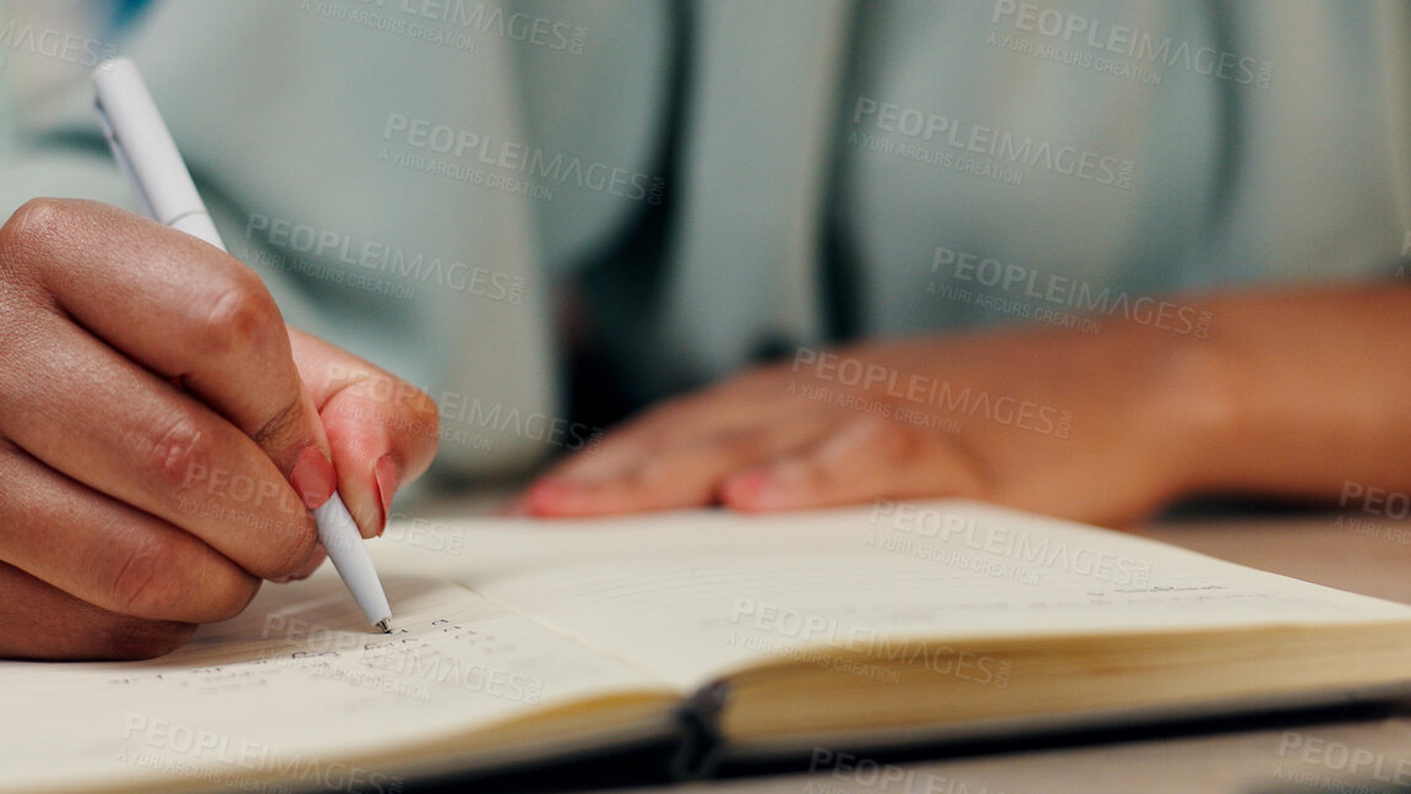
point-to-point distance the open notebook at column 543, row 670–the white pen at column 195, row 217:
137 mm
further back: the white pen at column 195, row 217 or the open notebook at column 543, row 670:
The white pen
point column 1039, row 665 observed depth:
300 mm
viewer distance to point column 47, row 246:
344 mm
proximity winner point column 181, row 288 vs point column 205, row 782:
Point column 205, row 782
